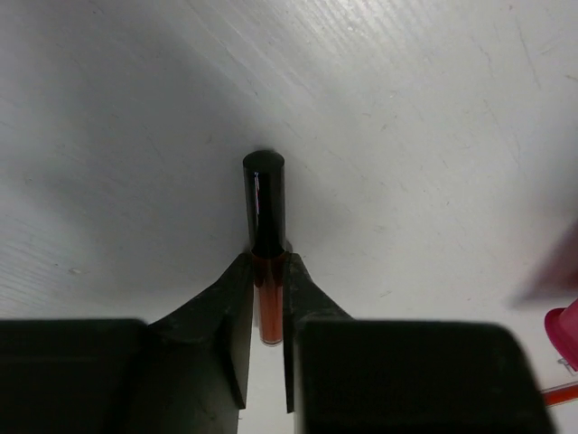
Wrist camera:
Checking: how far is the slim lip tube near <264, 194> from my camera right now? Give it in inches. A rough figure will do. Estimated at 5 in.
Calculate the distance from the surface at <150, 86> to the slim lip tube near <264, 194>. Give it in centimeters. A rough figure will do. Somewhere around 5 cm.
